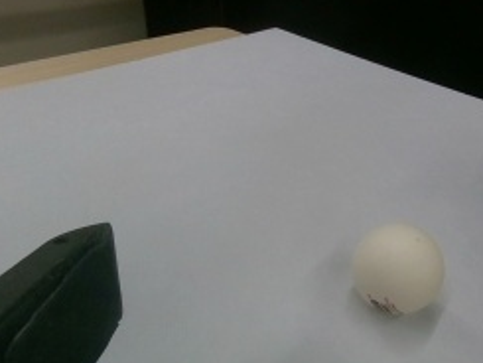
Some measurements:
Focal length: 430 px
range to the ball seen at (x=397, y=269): 174mm
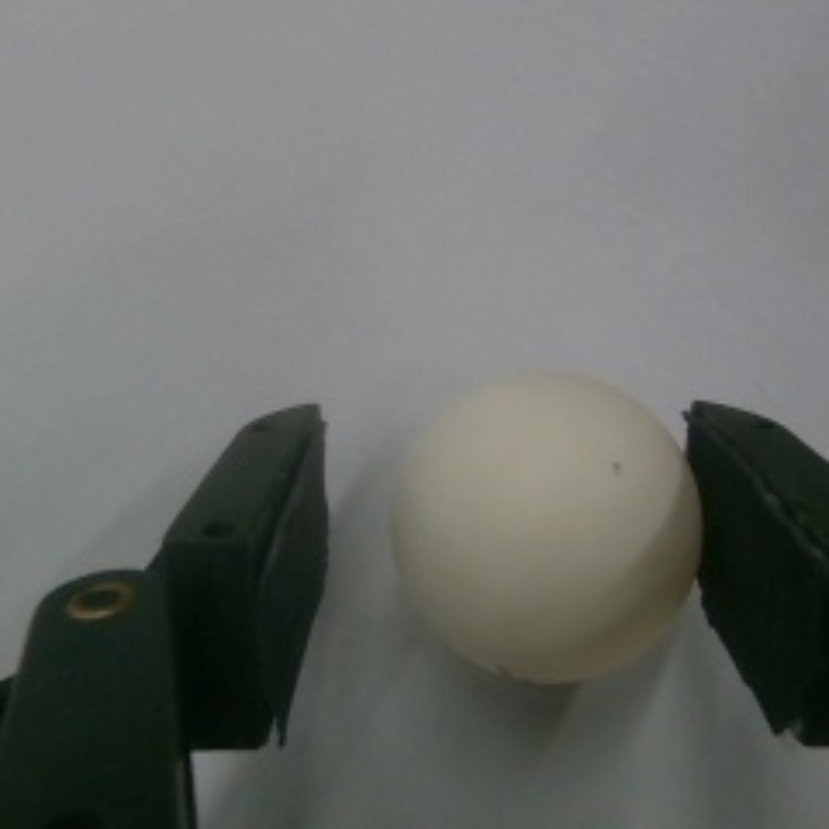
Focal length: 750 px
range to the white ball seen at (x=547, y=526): 85mm
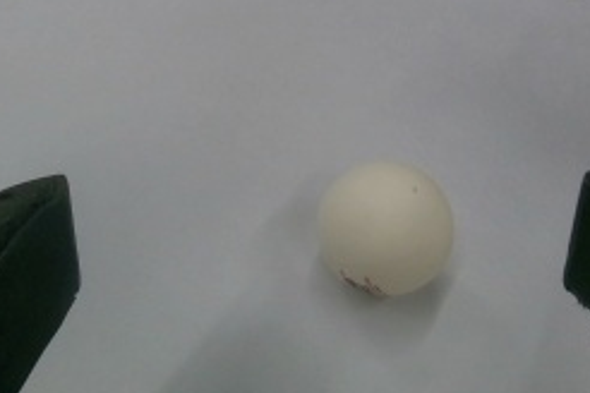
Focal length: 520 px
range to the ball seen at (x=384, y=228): 140mm
